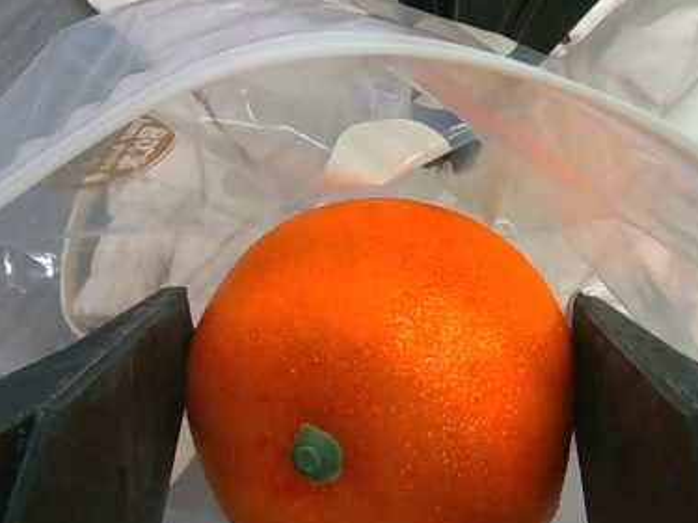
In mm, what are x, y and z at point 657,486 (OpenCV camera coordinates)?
(40, 29, 94)

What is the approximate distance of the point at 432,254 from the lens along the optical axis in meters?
0.121

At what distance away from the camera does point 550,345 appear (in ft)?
0.402

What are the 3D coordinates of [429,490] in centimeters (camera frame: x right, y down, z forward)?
(1.2, 3.5, 11.1)

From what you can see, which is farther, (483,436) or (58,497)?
(483,436)

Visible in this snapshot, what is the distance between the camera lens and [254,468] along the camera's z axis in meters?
0.119

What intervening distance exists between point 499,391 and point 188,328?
0.210 feet

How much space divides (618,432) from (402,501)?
0.034m

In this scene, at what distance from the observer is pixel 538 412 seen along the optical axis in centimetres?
11.7

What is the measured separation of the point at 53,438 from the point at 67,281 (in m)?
0.175

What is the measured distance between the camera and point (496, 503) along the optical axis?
0.113 m

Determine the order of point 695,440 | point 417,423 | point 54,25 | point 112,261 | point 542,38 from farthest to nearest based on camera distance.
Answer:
point 54,25, point 112,261, point 542,38, point 417,423, point 695,440

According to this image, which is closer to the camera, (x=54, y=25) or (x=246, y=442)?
(x=246, y=442)

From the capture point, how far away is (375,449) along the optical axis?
112 mm

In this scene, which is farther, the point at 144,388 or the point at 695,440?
the point at 144,388

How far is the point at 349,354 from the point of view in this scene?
11.3 centimetres

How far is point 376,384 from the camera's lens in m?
0.112

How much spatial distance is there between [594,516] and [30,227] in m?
0.218

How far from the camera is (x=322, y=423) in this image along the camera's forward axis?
114mm

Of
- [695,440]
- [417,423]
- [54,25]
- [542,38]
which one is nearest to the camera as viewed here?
[695,440]

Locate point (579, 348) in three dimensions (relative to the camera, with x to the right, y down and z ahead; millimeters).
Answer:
(41, 16, 129)

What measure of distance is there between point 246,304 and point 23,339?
0.545 ft
